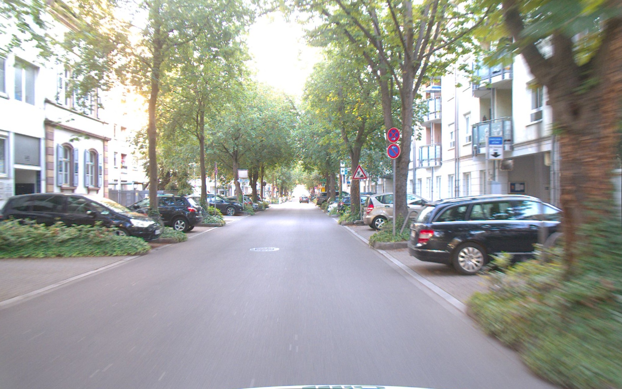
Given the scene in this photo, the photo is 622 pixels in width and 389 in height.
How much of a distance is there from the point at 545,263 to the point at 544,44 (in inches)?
88.6

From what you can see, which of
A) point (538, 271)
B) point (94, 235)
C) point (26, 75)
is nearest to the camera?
point (538, 271)

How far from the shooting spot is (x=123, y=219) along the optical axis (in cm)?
1543

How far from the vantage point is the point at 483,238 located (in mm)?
10281

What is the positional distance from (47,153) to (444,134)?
22.3 m

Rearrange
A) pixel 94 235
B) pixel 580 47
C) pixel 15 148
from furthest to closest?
1. pixel 15 148
2. pixel 94 235
3. pixel 580 47

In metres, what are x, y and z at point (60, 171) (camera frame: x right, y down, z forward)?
(-11.55, -0.86, 23.65)

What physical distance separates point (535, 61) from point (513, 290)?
8.68 feet

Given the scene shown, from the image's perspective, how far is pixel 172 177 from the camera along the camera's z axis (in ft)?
183

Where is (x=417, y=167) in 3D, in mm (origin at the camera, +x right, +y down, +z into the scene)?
(7828, -1735, 40299)

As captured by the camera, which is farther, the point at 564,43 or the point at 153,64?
the point at 153,64

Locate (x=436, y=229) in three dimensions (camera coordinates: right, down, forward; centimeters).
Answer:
(237, 71, 1027)

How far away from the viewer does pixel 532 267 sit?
5.76 meters

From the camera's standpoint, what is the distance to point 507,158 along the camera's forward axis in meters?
22.6

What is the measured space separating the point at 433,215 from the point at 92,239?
356 inches

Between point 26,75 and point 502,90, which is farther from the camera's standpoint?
point 502,90

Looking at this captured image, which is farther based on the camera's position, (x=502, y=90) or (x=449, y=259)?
(x=502, y=90)

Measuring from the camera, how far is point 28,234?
1338 centimetres

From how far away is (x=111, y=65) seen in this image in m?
14.8

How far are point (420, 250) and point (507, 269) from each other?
13.3 ft

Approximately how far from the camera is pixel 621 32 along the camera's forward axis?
15.3 ft

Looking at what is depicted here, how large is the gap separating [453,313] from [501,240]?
13.0 feet

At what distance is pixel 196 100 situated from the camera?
25.0m
